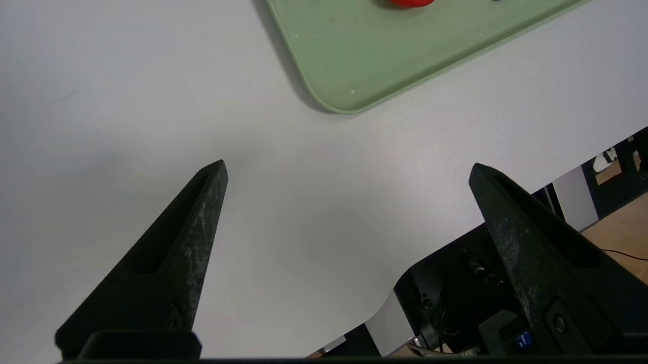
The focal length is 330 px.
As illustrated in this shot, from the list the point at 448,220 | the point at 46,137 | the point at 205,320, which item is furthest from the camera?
the point at 448,220

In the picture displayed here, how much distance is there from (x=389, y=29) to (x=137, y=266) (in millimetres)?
247

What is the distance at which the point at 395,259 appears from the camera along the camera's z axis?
0.282m

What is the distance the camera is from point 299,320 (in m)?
0.269

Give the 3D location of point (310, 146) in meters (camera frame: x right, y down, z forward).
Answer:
(-0.010, -0.029, 0.255)

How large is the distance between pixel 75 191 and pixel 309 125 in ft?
0.559

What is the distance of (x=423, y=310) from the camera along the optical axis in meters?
0.431

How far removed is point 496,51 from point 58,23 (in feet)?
1.085

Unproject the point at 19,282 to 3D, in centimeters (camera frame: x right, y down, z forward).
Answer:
(-20.8, 6.7, 22.1)

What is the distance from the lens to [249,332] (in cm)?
26.1

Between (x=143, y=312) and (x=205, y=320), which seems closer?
(x=143, y=312)

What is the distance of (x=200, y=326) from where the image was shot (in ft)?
0.826

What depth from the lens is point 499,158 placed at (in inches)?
11.59

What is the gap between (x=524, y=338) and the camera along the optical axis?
1.376 ft

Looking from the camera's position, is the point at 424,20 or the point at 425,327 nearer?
the point at 424,20

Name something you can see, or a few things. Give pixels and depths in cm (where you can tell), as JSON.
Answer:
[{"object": "red toy duck", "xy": [409, 2]}, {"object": "green tray", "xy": [364, 60], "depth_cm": 25.5}]

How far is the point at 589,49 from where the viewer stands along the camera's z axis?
30.2 centimetres

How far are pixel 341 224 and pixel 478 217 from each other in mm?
130
